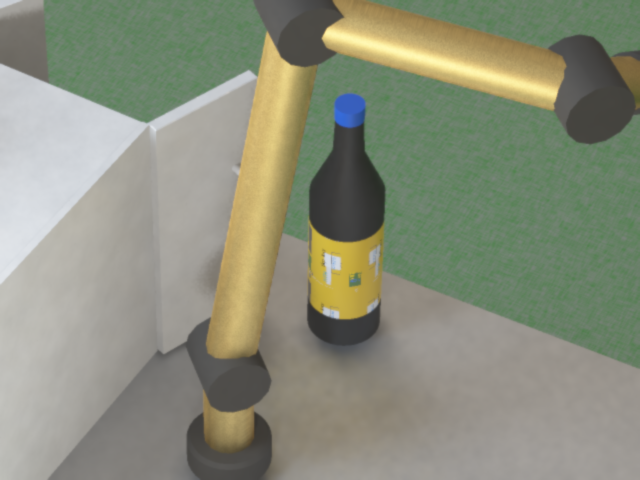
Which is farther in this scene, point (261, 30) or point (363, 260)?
point (261, 30)

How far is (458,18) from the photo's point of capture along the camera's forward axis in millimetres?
4456

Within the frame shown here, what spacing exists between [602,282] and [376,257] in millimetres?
1225

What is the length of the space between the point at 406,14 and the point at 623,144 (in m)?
1.857

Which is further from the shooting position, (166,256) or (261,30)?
(261,30)

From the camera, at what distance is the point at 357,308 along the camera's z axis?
9.547 feet

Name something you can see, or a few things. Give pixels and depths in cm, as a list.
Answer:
- bottle (346,235): 283.3 cm

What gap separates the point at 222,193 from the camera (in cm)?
283.8

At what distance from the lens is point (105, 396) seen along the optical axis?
286.3 centimetres

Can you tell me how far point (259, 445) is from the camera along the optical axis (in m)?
2.802

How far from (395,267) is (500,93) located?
1.640 metres

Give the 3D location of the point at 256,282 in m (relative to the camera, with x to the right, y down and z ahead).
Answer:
(-0.059, 0.039, 2.637)

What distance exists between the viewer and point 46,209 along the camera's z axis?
8.636ft

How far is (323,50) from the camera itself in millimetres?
2449

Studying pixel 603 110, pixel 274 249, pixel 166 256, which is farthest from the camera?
pixel 166 256

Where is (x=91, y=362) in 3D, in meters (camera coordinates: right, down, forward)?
(-0.224, 0.120, 2.802)

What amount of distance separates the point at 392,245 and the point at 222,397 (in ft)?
4.606

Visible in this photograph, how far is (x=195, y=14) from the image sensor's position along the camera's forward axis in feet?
14.610
